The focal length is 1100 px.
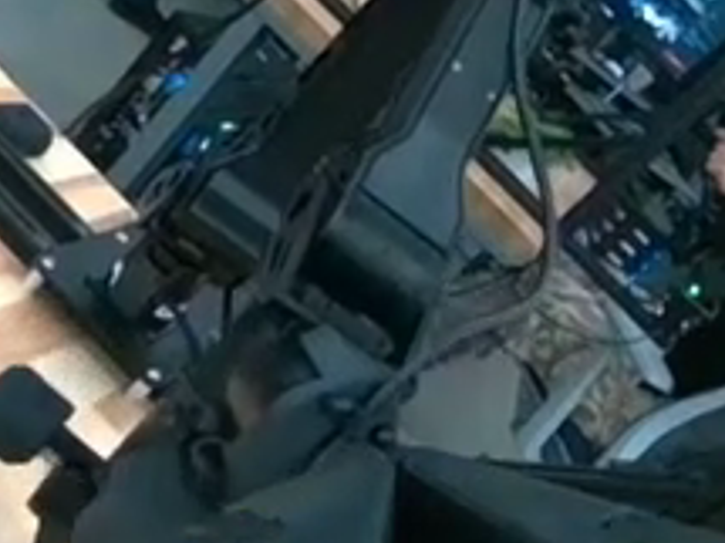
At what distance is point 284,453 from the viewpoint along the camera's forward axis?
441mm

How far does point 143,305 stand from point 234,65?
1487 mm

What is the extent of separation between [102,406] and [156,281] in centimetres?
9.7

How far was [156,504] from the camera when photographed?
0.448 m

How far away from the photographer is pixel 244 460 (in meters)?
0.444

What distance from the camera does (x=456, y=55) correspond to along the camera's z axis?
512mm

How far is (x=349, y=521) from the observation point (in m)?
0.078

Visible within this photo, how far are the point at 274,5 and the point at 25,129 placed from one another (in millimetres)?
1265

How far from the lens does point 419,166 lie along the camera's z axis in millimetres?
501

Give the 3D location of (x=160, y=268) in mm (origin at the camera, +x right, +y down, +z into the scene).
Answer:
(-142, -2, 758)

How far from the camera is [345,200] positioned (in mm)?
485

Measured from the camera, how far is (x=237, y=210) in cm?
72.8

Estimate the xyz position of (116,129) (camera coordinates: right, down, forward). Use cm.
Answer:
(-61.1, -34.8, 268.5)

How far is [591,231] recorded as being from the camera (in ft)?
7.496

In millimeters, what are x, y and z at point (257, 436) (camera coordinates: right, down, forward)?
(-43, 67, 442)
